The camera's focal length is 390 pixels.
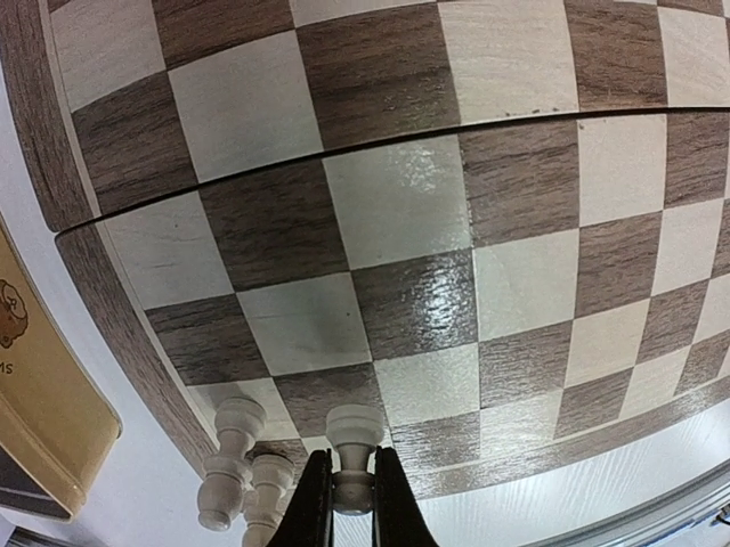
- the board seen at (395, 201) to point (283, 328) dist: 4.6 cm
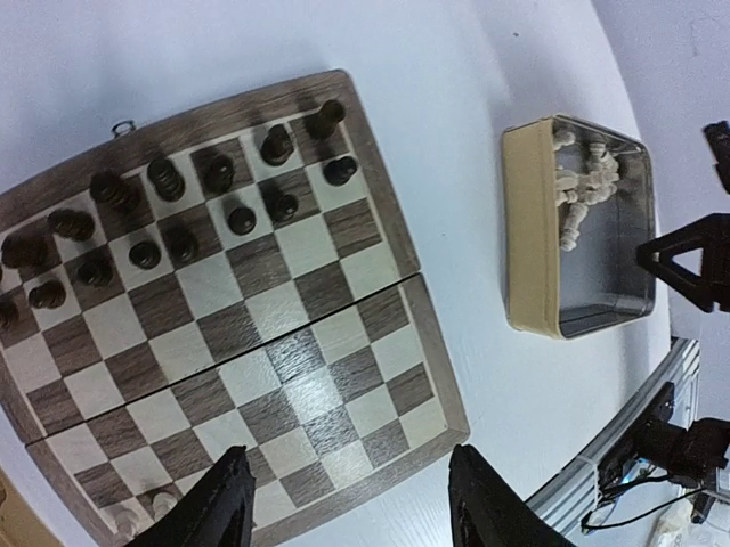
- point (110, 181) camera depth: 14.4 cm
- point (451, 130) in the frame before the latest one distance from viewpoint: 8.1 cm
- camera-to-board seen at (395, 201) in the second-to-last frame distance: 8.8 cm
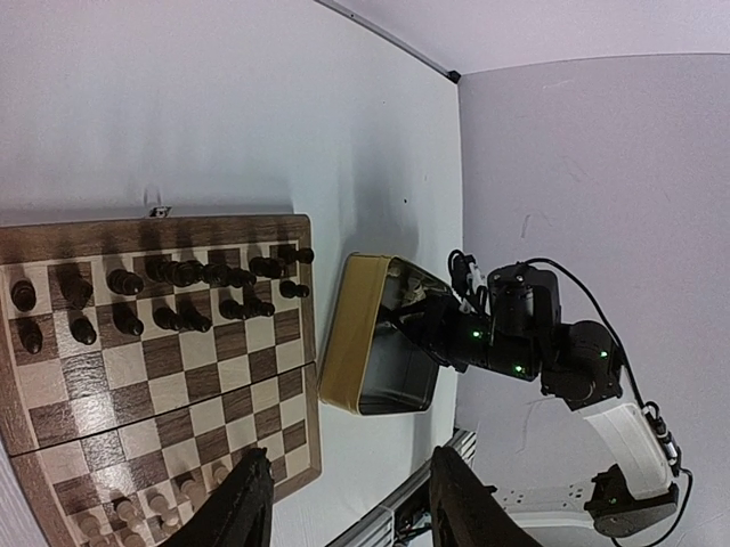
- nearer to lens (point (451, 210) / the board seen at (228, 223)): the board seen at (228, 223)
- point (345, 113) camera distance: 43.3 cm
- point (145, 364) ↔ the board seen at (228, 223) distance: 12.7 cm
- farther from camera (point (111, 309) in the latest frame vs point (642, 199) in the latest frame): point (642, 199) in the latest frame
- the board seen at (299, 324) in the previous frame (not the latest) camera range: 22.7 cm
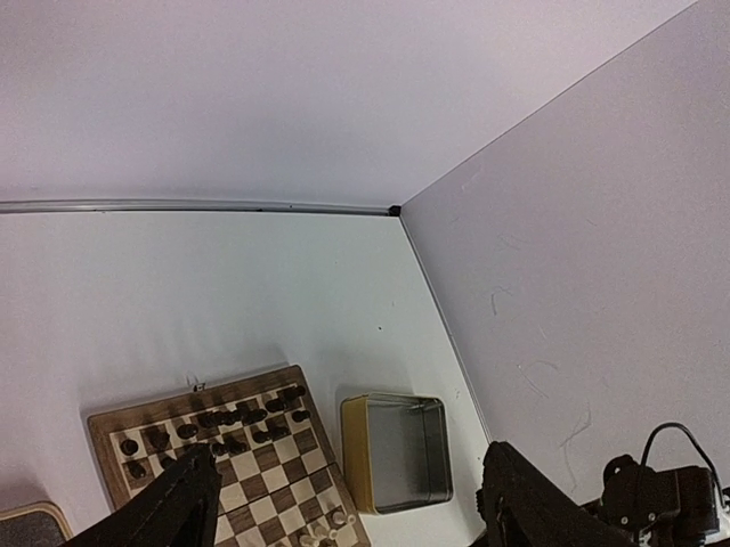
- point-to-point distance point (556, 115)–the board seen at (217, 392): 75.5 cm
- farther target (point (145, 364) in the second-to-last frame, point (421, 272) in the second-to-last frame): point (421, 272) in the second-to-last frame
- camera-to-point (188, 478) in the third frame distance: 27.0 cm
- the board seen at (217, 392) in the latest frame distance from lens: 42.4 cm
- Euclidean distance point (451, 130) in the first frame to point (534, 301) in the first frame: 5.3 cm
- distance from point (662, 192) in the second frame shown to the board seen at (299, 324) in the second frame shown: 53.0 cm
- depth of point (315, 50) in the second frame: 24.8 cm
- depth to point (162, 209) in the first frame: 8.8 cm
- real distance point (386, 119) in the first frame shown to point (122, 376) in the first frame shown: 15.2 cm
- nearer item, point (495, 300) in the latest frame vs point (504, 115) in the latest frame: point (504, 115) in the latest frame
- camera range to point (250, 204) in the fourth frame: 63.3 cm
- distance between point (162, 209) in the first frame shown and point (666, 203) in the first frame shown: 13.8 cm
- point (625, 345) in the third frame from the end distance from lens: 39.8 cm
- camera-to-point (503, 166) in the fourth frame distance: 74.7 cm
